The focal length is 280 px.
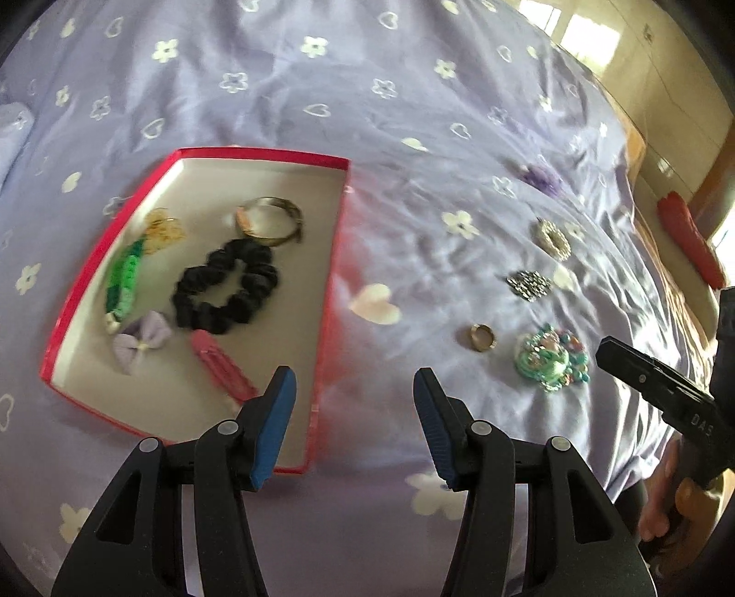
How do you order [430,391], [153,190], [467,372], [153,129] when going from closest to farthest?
[430,391] < [467,372] < [153,190] < [153,129]

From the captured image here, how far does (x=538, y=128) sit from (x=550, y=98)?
94mm

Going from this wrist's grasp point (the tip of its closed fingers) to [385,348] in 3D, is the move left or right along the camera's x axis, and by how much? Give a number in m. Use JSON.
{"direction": "right", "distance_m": 0.021}

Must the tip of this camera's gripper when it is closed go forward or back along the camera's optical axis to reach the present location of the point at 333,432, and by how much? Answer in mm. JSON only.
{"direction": "forward", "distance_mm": 26}

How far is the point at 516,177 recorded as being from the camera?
378 mm

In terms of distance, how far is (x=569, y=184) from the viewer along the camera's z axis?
0.48 m

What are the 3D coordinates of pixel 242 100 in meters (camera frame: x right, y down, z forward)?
(-0.163, -0.296, 0.314)

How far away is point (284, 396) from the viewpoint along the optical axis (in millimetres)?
98

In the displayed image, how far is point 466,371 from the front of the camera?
19.1cm

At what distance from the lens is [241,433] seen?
7.3 cm

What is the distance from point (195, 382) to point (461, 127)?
524mm

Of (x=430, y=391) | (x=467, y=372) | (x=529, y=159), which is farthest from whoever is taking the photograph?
(x=529, y=159)

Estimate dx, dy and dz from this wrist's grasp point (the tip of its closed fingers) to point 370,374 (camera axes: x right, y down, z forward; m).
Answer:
(0.011, 0.011, 0.049)

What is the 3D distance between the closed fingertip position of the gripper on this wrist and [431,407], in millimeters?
47

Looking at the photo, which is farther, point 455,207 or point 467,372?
point 455,207

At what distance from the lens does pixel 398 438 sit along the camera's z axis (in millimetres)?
159

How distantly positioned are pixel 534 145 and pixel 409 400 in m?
0.62

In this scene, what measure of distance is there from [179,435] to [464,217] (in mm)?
323

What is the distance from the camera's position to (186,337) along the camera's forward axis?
17.2 cm

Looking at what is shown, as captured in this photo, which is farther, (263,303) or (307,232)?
(307,232)

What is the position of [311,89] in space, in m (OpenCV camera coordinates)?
(-0.067, -0.330, 0.345)

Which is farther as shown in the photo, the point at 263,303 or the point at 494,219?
the point at 494,219

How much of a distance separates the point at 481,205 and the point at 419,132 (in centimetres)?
16.1

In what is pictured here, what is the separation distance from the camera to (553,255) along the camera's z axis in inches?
11.33

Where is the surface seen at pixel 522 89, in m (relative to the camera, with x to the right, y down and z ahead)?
(0.346, -0.438, 0.379)

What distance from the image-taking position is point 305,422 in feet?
0.52

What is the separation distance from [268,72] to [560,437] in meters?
0.51
